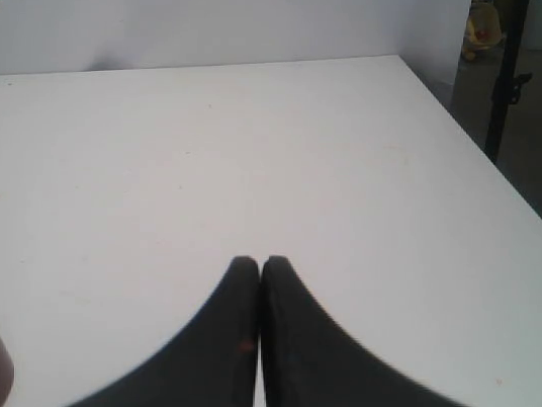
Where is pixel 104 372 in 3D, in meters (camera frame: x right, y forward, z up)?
(-0.102, 0.308, -0.103)

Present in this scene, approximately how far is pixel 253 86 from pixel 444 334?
1.356 ft

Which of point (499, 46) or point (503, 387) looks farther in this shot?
point (499, 46)

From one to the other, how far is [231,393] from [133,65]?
68.9cm

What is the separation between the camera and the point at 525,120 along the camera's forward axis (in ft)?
7.650

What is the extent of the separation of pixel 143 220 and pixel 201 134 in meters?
0.154

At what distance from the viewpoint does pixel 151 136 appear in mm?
540

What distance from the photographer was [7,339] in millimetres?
326

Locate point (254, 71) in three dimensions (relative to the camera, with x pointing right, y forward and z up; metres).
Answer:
(-0.023, 0.684, 0.183)

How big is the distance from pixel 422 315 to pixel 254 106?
1.115 ft

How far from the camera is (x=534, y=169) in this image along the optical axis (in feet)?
6.572

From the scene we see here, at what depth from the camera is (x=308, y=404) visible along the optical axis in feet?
0.194

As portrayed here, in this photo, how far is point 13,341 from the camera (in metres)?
0.325

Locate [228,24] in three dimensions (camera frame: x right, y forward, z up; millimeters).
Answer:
(-58, 668, 243)

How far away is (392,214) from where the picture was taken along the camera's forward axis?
0.433m

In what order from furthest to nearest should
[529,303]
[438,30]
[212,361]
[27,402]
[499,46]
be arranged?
[499,46], [438,30], [529,303], [27,402], [212,361]

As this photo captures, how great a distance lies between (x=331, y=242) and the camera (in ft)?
1.321

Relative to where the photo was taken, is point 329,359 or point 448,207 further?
point 448,207

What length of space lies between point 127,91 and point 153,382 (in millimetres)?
617

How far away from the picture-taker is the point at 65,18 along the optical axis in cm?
63.8

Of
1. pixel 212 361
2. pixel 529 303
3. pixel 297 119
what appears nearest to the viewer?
pixel 212 361

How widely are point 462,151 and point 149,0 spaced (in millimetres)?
429

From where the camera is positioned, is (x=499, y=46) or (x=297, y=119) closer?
(x=297, y=119)
